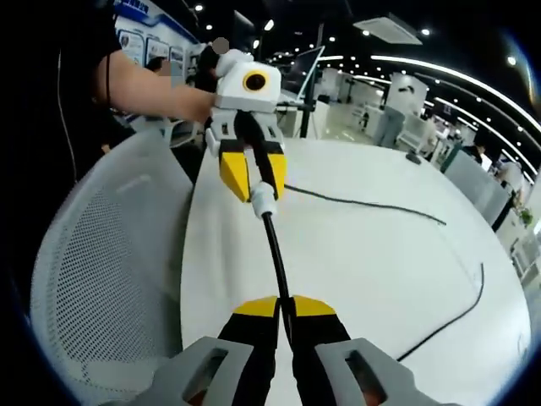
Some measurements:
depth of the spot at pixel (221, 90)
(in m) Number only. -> 0.162
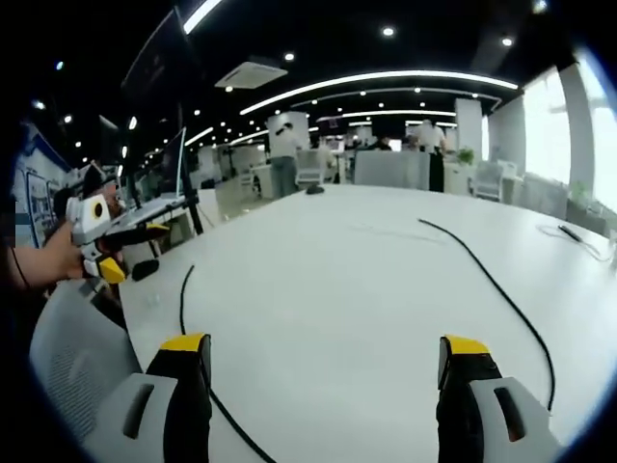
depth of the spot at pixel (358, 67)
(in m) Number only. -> 2.956
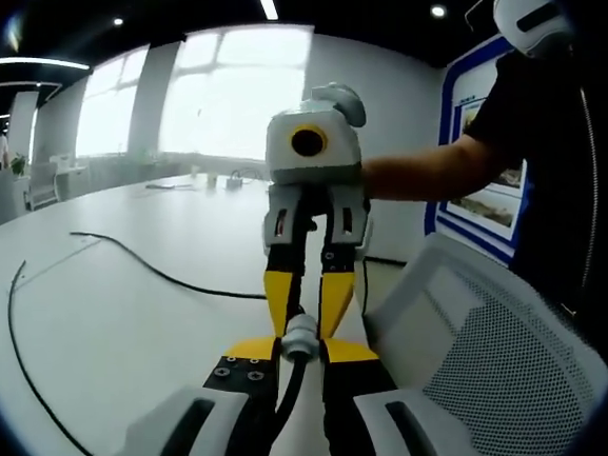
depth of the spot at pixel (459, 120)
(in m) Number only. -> 1.573
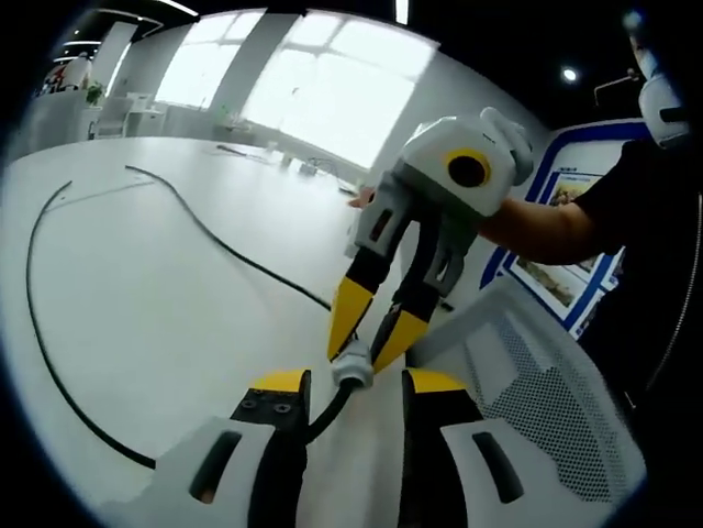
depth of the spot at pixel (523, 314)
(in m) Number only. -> 0.217
